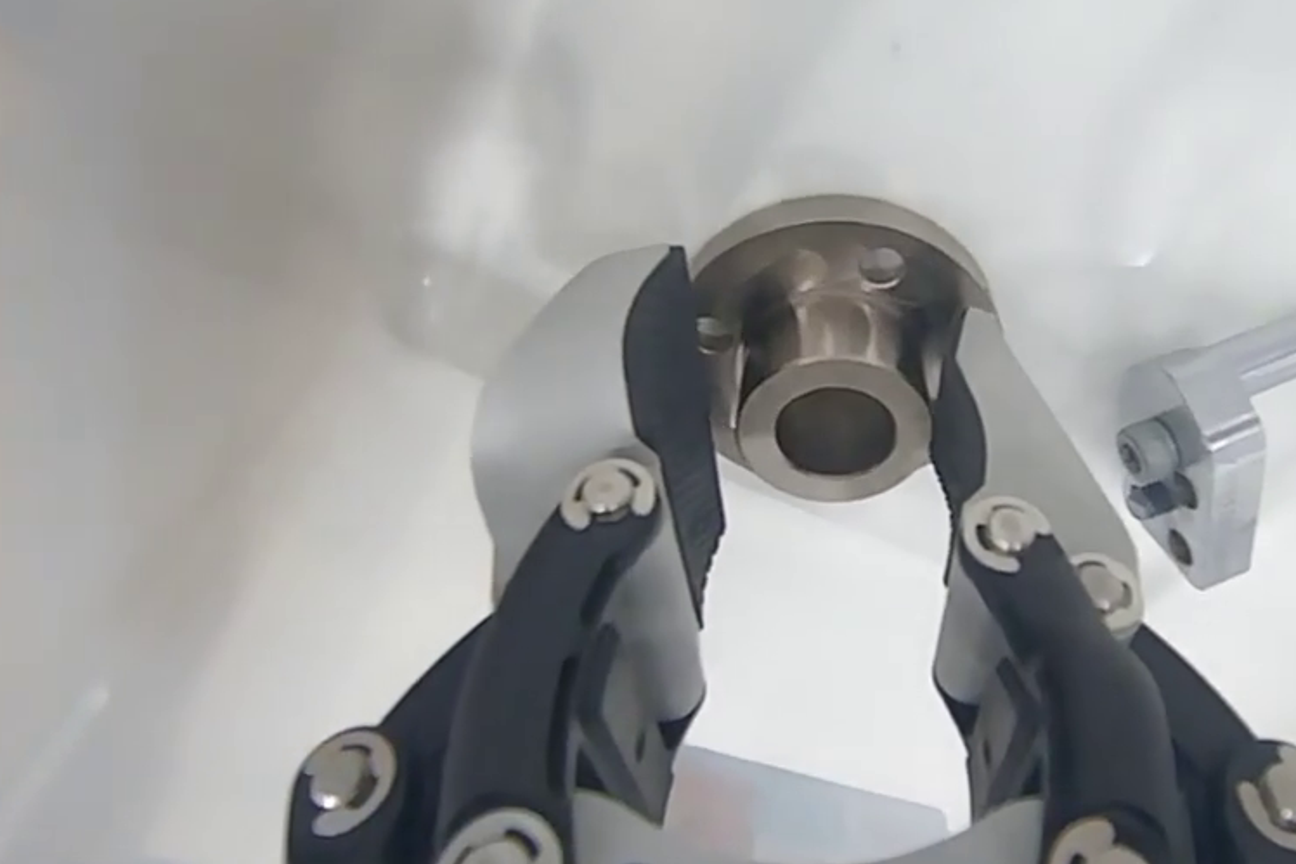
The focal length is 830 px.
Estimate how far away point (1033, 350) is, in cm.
14.3
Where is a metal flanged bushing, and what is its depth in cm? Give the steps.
Pixel: (835, 309)
Endpoints: (762, 479), (874, 203)
Apparent size = sqrt((874 - 762)**2 + (479 - 203)**2) = 298 px
Physical size ~ 4.7 cm
Depth = focal length * physical size / apparent size = 830 * 4.7 / 298 = 13.1 cm
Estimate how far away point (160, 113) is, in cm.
11.7
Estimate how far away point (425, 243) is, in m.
0.129
